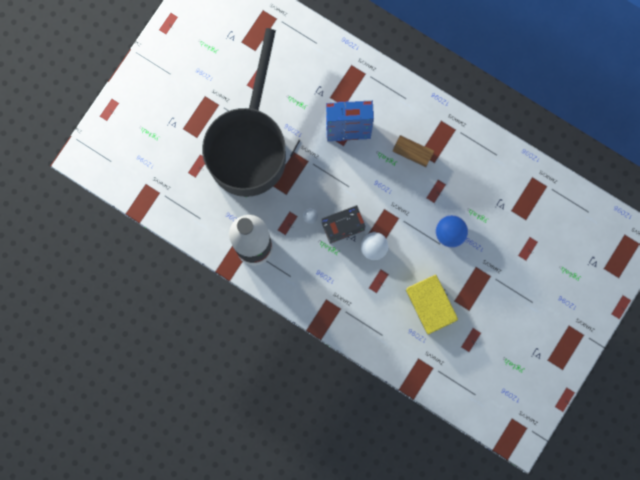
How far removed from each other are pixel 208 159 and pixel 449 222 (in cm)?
51.9

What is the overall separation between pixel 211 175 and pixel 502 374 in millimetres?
720

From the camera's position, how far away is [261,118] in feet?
7.877

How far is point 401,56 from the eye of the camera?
3.194 m

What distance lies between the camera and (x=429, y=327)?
2.350 metres

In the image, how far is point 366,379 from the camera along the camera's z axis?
307.2 cm

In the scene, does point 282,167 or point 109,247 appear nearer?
point 282,167

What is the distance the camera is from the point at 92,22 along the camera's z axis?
3.210 m

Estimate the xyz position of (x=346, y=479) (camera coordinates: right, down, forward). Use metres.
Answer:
(0.069, 0.627, 3.036)

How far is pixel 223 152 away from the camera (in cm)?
243.8

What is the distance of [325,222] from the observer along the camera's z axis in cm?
235.5

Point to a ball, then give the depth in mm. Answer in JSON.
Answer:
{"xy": [374, 246], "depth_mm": 2357}

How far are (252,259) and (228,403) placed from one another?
858 millimetres

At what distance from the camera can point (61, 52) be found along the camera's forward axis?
319.9 centimetres

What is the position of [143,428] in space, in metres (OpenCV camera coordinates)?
(-0.465, 0.497, 3.056)

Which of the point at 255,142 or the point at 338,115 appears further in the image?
the point at 255,142

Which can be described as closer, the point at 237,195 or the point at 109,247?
the point at 237,195

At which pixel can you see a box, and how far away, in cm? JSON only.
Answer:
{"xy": [349, 120], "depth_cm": 227.2}

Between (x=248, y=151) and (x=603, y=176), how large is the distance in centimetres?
116.0
